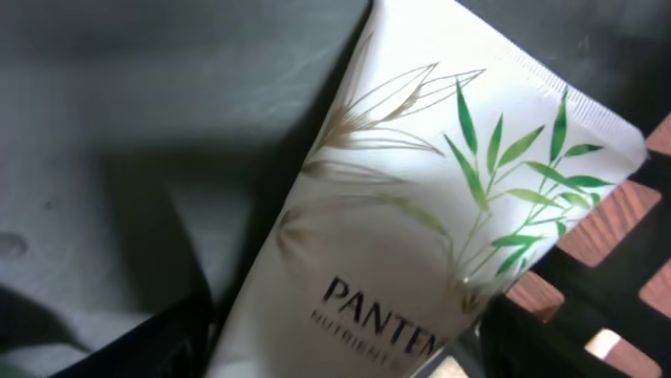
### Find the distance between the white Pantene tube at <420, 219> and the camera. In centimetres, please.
7.9

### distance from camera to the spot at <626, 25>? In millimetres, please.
93

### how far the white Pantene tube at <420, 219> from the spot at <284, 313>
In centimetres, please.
3.9

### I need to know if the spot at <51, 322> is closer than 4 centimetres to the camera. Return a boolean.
False

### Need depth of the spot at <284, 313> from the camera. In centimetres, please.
8.0

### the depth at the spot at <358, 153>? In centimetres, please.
7.8

